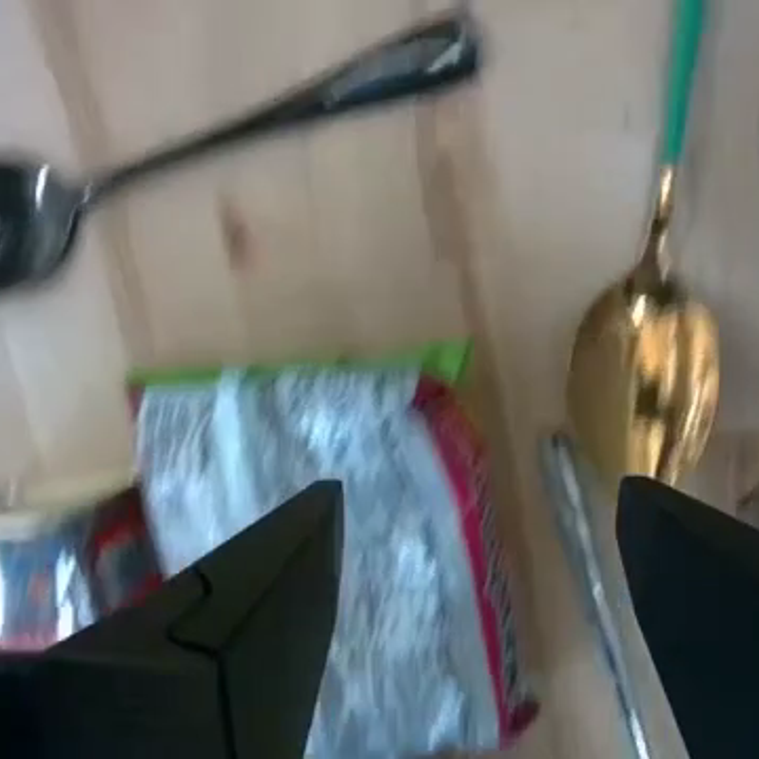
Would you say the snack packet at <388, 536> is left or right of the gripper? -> I'd say left.
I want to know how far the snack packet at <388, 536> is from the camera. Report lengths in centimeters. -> That's 18.8 centimeters.
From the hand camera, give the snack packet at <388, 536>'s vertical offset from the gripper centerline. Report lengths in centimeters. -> Estimate: 4.8 centimeters down.
